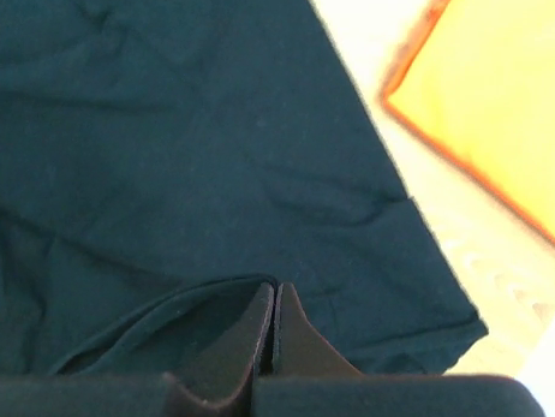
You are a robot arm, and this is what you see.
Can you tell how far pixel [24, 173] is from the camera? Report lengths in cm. 23.2cm
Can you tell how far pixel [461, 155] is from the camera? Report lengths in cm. 30.5cm
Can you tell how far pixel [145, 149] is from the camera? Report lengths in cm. 24.6cm
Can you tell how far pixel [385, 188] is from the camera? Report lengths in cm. 29.2cm
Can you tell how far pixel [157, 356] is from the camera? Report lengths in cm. 25.7cm
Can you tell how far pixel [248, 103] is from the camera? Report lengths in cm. 26.1cm
